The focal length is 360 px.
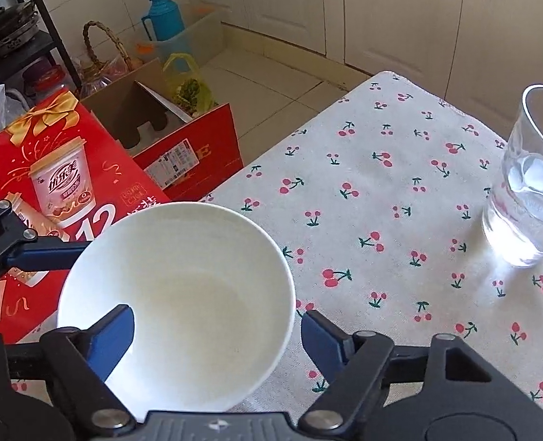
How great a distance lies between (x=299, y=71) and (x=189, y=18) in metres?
0.541

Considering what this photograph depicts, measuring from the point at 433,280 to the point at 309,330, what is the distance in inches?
4.66

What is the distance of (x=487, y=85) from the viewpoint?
80.5cm

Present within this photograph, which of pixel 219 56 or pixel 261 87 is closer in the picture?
pixel 261 87

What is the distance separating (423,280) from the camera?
0.207 meters

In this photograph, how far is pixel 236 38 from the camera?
4.693 feet

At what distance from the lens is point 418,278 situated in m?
0.207

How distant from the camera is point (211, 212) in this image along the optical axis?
167 mm

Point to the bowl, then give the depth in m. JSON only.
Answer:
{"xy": [182, 300], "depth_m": 0.166}

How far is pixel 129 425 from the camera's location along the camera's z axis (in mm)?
50

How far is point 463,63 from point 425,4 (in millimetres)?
185

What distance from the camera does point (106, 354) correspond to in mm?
97

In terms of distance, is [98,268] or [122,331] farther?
[98,268]

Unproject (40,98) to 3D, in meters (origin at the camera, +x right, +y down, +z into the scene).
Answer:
(-0.746, -0.416, 0.971)

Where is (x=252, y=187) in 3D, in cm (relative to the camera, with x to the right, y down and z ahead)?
(-1.3, -2.3, 25.5)

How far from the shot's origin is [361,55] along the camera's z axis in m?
1.076

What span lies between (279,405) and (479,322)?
12.8 centimetres

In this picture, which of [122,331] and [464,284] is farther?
[464,284]
